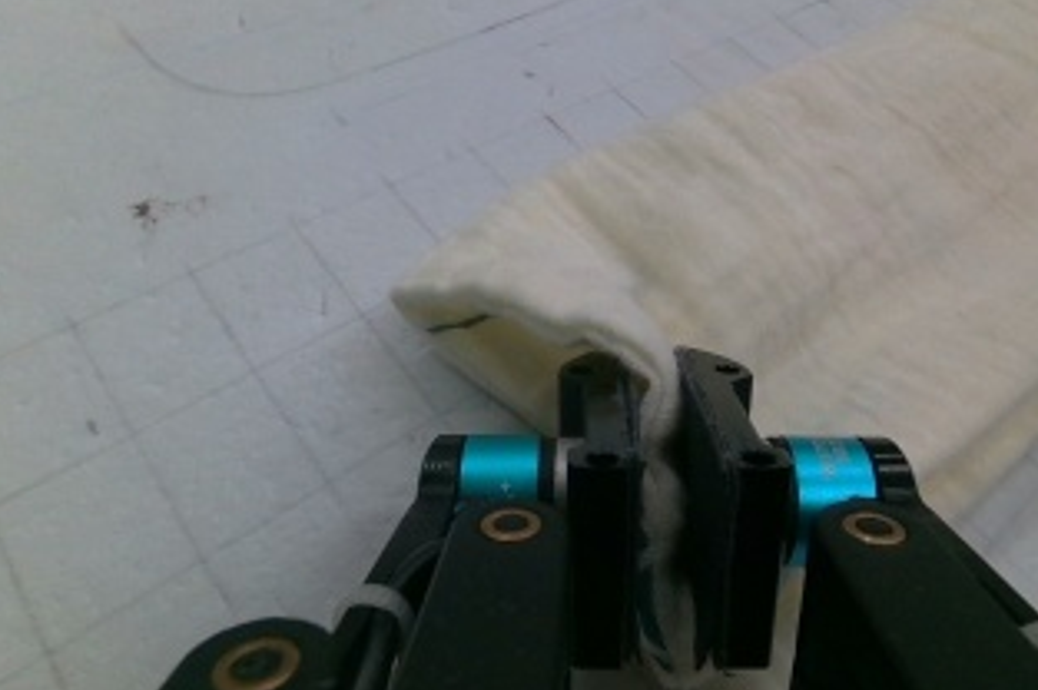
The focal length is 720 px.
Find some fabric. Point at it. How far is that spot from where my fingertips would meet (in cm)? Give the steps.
Where the fingertips would meet: at (639, 426), depth ≈ 11.4 cm
Fabric: at (910, 227), depth ≈ 12.0 cm
Forward = object depth − fingertip depth = 12.0 − 11.4 = 0.6 cm
Right of the fingertips ≈ 4.6 cm
Down from the fingertips ≈ -3.3 cm
Total distance = √(forward² + right² + down²) = √(0.6² + 4.6² + (-3.3)²) = 5.7 cm
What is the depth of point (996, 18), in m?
0.20
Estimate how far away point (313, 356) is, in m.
0.12
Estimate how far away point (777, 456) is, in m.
0.07
